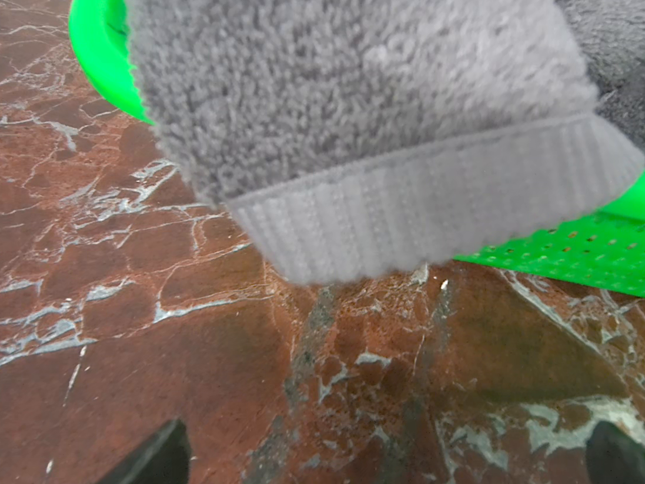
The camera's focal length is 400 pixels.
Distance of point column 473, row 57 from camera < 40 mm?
No.

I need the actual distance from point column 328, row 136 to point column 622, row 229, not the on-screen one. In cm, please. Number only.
11.0

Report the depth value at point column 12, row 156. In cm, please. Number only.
23.8

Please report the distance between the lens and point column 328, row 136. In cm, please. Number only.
7.3

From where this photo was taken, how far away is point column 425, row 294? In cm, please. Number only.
18.6

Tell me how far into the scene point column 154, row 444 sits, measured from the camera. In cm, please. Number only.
9.3

